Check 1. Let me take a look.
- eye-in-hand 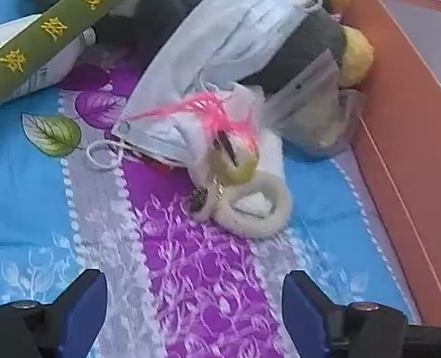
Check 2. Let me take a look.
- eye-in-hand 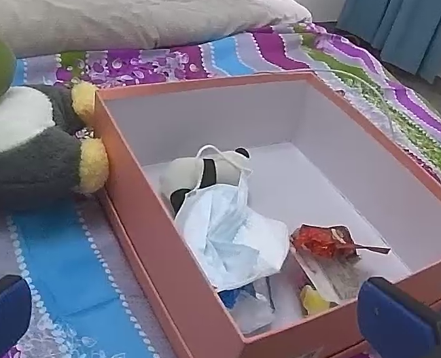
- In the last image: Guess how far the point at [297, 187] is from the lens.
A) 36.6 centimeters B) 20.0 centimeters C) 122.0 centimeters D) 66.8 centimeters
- D
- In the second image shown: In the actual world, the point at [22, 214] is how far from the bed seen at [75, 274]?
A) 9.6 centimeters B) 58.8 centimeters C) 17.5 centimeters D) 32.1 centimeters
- A
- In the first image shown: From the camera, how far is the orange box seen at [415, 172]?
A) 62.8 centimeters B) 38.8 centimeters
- B
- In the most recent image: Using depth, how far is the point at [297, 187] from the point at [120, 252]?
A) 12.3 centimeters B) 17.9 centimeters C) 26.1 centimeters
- C
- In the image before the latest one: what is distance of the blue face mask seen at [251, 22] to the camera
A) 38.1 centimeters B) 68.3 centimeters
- A
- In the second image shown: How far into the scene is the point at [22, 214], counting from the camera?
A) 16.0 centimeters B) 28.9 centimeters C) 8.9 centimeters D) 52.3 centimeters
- D
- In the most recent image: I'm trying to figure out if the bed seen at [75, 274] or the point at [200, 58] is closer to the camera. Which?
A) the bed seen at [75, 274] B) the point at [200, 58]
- A
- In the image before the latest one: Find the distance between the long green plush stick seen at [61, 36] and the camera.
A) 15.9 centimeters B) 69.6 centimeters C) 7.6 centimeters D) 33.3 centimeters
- D
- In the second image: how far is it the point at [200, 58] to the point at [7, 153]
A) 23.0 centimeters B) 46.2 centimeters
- B
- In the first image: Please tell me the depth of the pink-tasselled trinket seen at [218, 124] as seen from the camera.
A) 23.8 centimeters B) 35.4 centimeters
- B
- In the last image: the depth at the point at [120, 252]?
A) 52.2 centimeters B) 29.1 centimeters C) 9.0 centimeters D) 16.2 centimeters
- A
